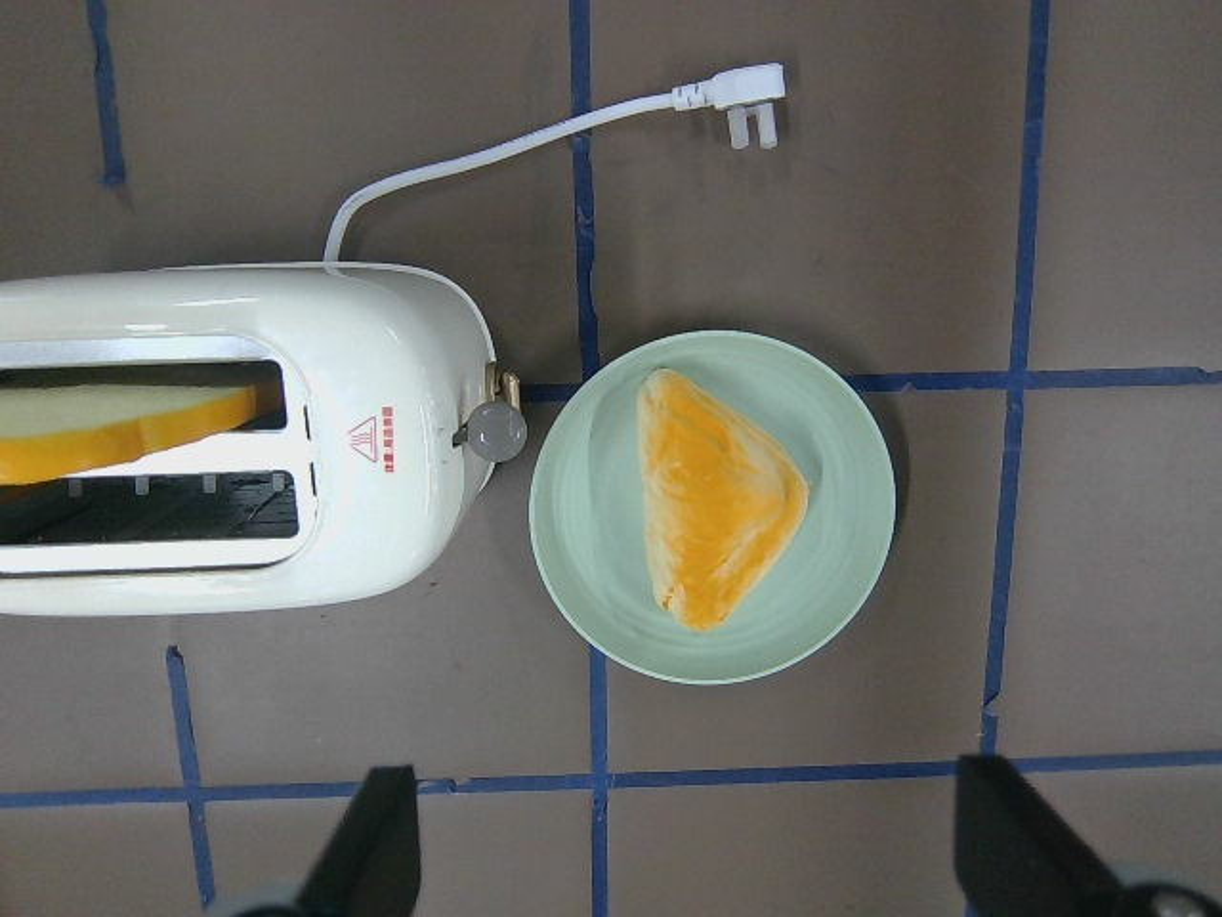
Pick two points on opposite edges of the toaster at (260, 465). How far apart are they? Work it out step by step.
Actual span ≈ 12.9 cm
Edges: (255, 267), (265, 607)
Span in pixels = √((265 - 255)² + (607 - 267)²) = 340 px
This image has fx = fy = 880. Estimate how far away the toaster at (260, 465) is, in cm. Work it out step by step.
Distance = focal length × actual span / span in pixels = 880 × 12.9 / 340 = 33.4 cm
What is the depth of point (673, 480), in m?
0.453
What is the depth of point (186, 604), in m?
0.342
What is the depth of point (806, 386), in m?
0.476
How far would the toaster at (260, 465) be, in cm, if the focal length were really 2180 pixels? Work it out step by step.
Distance = focal length × actual span / span in pixels = 2180 × 12.9 / 340 = 82.7 cm
